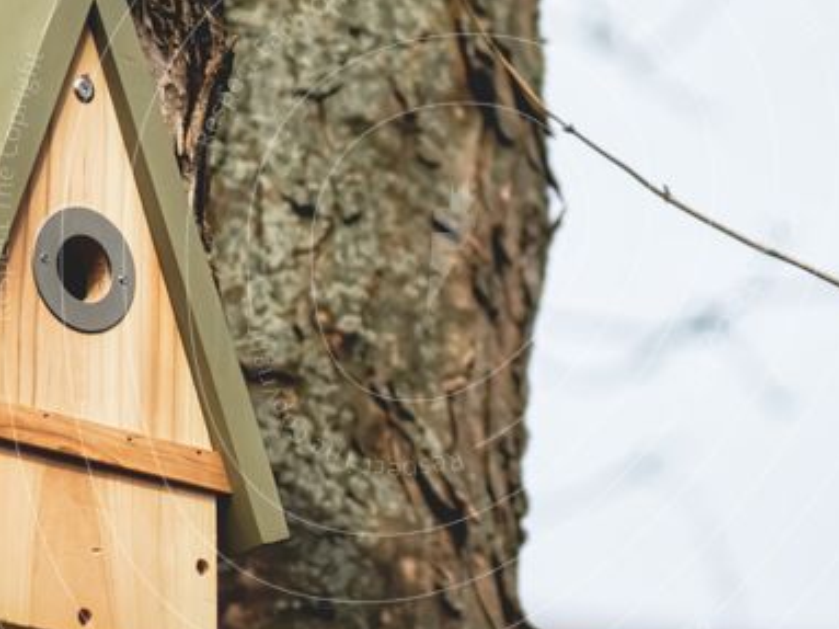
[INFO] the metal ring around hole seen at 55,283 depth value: 5 feet
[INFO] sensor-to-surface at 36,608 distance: 5 feet
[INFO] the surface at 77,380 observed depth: 5 feet
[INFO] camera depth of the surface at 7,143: 5 feet
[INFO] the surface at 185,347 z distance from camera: 5 feet
